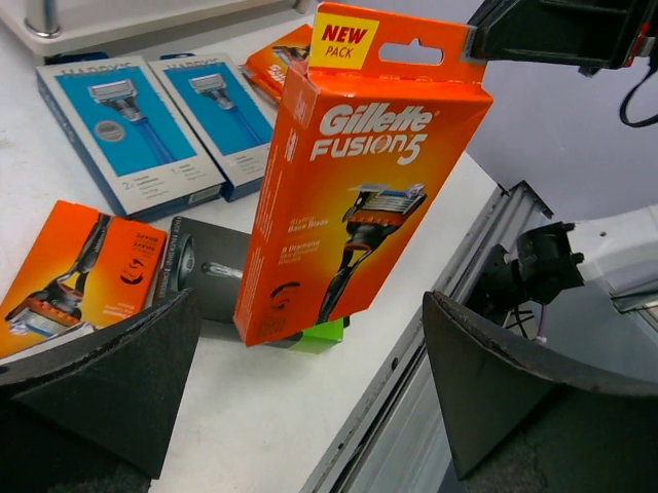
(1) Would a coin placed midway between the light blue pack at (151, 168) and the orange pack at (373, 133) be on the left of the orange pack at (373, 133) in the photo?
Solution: yes
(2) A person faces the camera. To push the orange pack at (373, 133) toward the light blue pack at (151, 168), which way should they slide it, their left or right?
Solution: right
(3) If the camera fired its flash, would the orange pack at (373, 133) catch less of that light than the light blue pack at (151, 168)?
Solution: no
